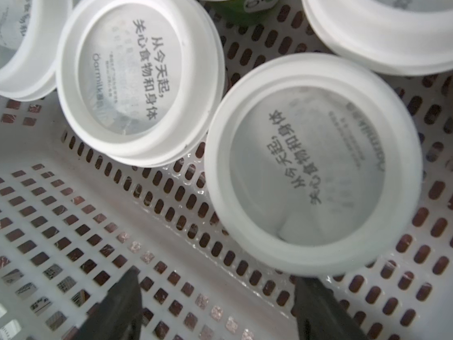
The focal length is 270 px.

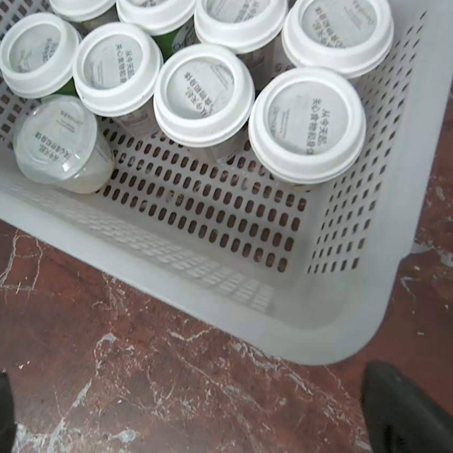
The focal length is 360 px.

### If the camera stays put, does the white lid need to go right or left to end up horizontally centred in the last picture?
left

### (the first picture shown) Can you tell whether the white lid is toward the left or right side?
right

